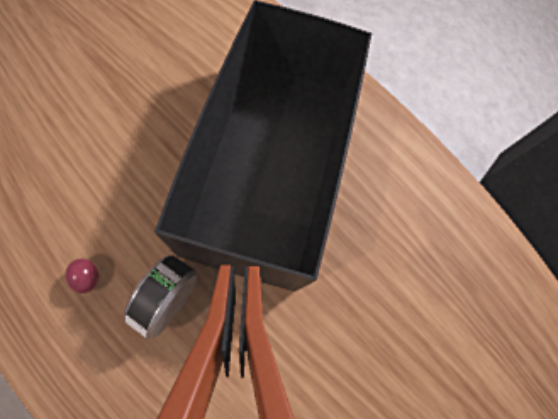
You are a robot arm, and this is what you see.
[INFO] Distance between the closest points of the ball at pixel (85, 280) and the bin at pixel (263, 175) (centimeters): 9.2
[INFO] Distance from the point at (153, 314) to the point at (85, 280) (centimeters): 10.7
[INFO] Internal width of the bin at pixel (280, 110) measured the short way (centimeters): 13.3
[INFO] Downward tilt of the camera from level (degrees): 72
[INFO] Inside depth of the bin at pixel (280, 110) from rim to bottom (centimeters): 11.9
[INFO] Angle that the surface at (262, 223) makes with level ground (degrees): 0
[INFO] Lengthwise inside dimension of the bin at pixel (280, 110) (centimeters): 27.7
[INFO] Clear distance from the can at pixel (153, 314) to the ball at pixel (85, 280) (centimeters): 5.7
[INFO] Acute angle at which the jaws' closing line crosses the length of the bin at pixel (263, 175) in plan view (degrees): 76
